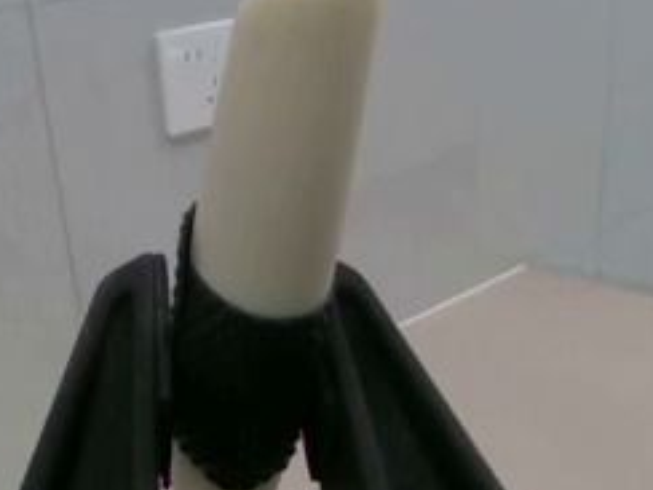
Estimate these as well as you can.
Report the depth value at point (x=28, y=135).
529 millimetres
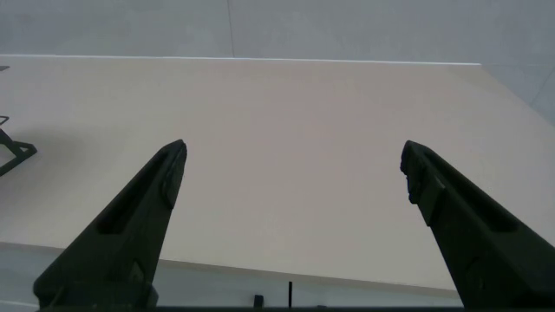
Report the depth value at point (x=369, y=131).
459 millimetres
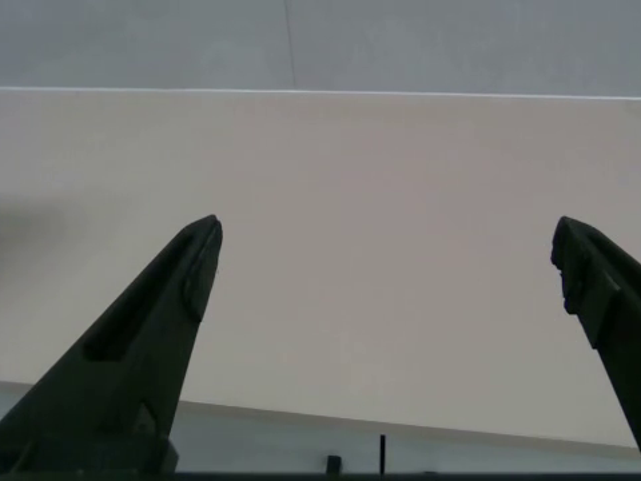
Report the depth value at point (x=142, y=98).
715 millimetres
